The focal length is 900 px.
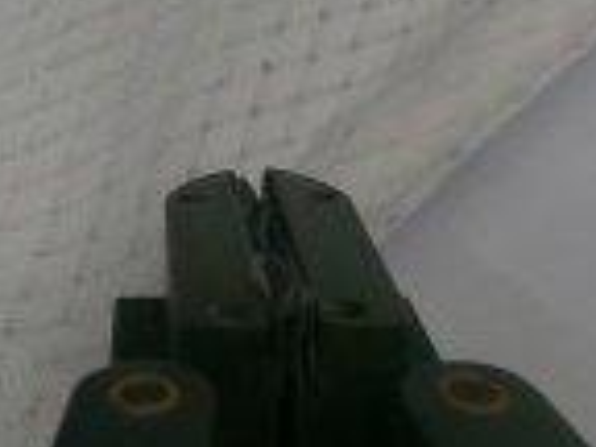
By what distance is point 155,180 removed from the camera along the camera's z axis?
13.1 centimetres

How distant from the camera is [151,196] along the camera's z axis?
0.130 m

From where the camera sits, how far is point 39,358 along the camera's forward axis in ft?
0.382

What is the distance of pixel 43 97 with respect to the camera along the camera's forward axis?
0.144 meters

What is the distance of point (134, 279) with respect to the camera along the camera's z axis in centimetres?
12.4
